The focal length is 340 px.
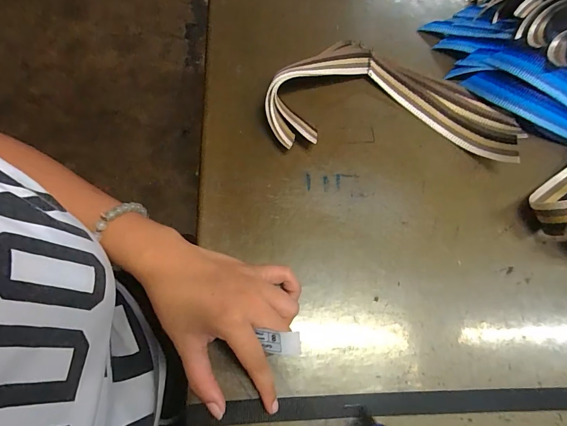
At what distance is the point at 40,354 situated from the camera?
15.7 centimetres

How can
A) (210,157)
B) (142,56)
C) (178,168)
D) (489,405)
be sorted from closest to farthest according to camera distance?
(489,405) → (210,157) → (178,168) → (142,56)

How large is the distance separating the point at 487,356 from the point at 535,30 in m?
0.324

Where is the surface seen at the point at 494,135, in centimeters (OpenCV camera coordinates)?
(21.8, -8.0, 34.8)

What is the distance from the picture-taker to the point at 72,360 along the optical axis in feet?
0.564

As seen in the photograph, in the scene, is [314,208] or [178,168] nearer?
[314,208]

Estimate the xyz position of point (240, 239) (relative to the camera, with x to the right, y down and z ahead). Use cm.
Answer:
(-3.9, 2.4, 30.6)

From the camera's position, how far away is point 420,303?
0.296 metres

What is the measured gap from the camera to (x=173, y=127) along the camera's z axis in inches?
46.12

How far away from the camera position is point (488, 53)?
0.365m

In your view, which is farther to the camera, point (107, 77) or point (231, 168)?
point (107, 77)

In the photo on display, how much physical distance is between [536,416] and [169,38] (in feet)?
4.929

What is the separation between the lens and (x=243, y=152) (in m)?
0.342

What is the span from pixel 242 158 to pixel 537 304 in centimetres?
30.4

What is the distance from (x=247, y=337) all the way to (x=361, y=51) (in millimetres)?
319

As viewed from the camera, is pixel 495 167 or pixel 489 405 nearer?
pixel 489 405

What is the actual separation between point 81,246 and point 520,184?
0.387 metres

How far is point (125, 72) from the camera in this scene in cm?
135.0

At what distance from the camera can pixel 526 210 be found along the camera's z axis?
1.093ft

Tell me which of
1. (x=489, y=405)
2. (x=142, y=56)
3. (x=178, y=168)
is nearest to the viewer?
(x=489, y=405)

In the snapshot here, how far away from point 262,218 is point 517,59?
1.016 feet

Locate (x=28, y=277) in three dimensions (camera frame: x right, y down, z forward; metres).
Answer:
(-0.120, 0.030, 0.158)

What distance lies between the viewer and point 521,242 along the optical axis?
0.323 m
